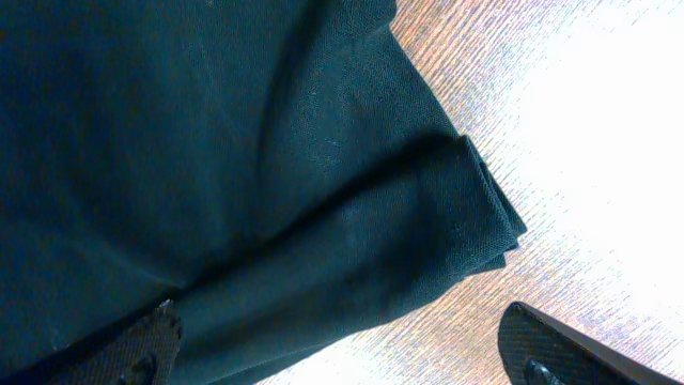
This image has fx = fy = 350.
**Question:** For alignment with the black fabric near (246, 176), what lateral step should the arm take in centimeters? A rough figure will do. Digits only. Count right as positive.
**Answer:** -5

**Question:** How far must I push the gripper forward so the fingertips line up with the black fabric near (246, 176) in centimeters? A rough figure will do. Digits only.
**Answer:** 10

